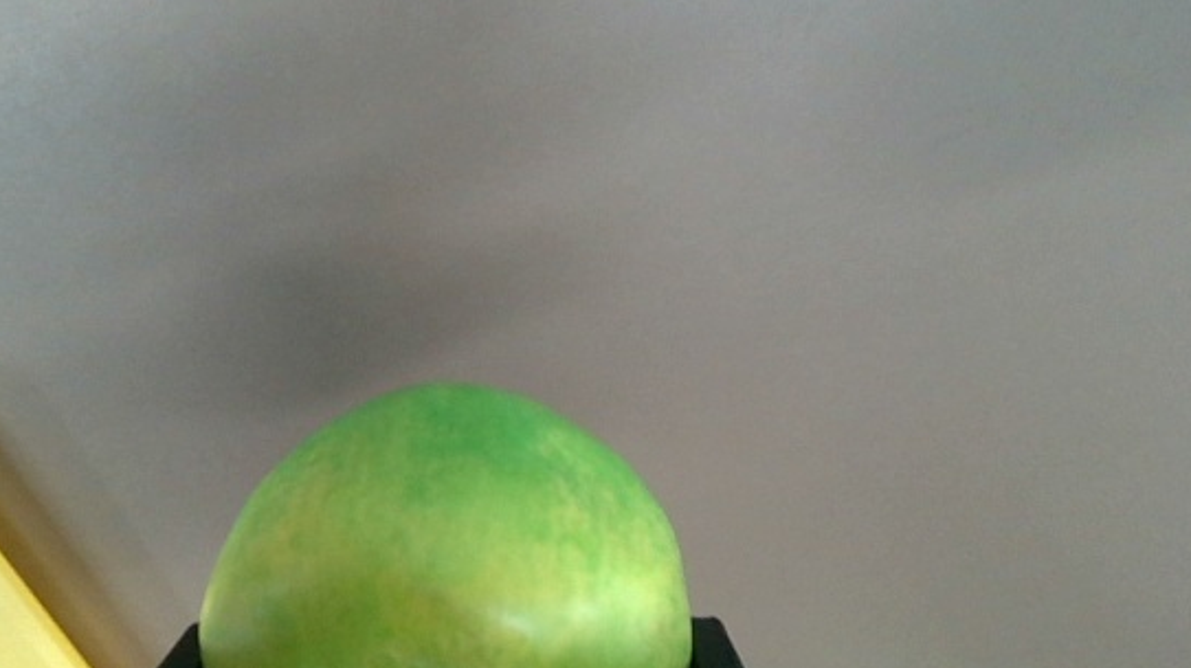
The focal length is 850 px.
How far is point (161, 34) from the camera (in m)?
0.339
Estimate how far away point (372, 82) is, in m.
0.347
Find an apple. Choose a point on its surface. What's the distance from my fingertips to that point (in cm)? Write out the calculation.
Where the fingertips would meet: pixel (456, 644), depth ≈ 16.4 cm
Apple: pixel (447, 644), depth ≈ 11.4 cm
Forward = object depth - fingertip depth = 11.4 - 16.4 = -5.0 cm
Right of the fingertips ≈ 0.2 cm
Down from the fingertips ≈ -1.8 cm
Distance = √(forward² + right² + down²) = √((-5.0)² + 0.2² + (-1.8)²) = 5.3 cm
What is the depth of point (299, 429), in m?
0.428
